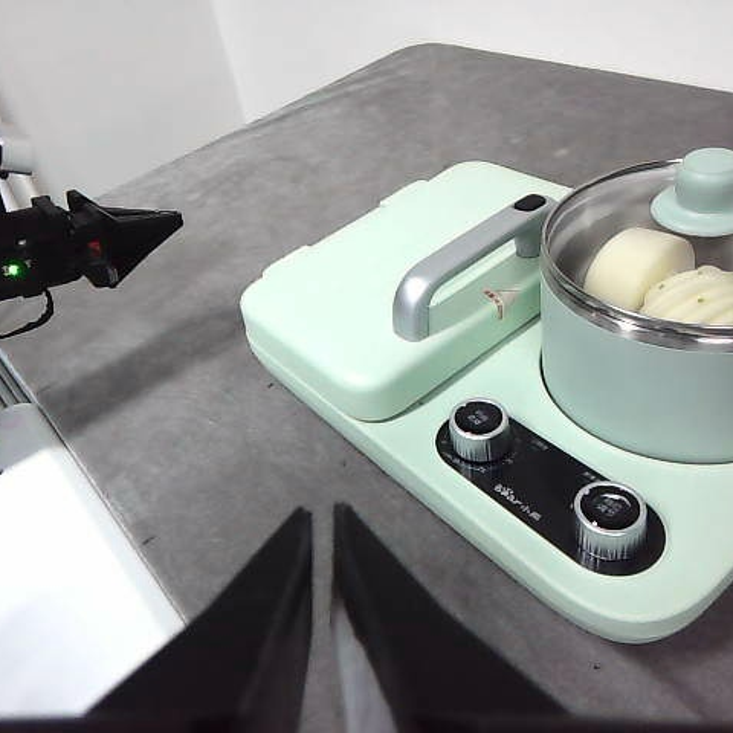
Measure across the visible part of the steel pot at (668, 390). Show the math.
Actual span ≈ 16.8 cm
Opposite edges: (668, 161), (668, 460)
Span in pixels = 460 - 161 = 299 px
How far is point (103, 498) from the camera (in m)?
0.508
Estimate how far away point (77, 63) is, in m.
1.396
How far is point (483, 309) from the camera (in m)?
0.441
